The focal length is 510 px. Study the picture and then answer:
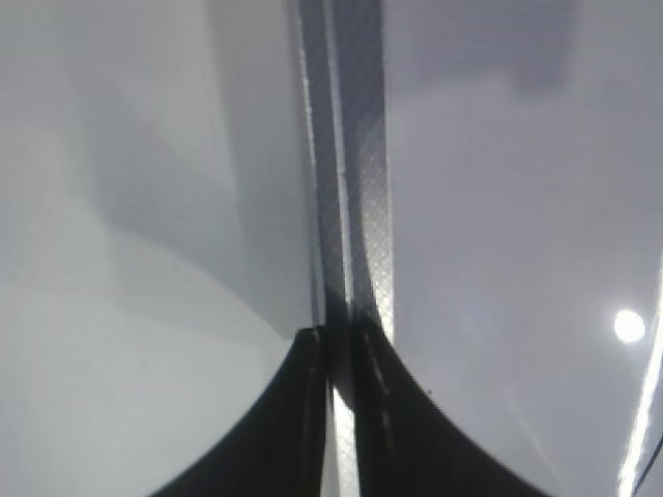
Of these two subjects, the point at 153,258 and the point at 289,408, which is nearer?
the point at 289,408

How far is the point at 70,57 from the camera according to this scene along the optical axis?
0.103m

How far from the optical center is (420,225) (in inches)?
4.49

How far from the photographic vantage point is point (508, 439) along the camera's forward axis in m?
0.143

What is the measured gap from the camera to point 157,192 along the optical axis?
115 millimetres

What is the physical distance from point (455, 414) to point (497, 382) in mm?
14

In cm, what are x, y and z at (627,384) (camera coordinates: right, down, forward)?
(8.1, 4.2, 14.0)

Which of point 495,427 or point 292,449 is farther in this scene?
point 495,427

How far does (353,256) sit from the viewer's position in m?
0.111

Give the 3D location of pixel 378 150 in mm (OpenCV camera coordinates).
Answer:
(10, -17, 106)

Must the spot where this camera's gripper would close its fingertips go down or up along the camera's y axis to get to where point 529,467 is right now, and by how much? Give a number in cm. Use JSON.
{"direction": "down", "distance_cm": 3.3}

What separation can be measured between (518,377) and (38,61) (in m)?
0.133

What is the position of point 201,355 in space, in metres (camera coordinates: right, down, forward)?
(-0.033, 0.032, 0.131)

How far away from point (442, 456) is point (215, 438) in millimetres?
89

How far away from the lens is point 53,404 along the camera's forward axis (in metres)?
0.132

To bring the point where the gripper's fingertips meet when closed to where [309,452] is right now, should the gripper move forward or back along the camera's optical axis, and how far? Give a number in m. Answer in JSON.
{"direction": "back", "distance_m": 0.050}

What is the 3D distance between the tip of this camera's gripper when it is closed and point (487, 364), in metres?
0.039

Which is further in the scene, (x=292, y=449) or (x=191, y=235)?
(x=191, y=235)

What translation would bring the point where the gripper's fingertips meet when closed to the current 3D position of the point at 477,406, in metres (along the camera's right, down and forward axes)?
(0.036, 0.011, 0.017)

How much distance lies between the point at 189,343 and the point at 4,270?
4.5 centimetres

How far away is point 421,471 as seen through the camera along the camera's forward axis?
6.6cm

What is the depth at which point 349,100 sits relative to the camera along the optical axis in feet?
0.338

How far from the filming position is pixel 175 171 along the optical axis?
4.47 inches

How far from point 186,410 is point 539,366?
0.094m

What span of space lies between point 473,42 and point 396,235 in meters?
0.044
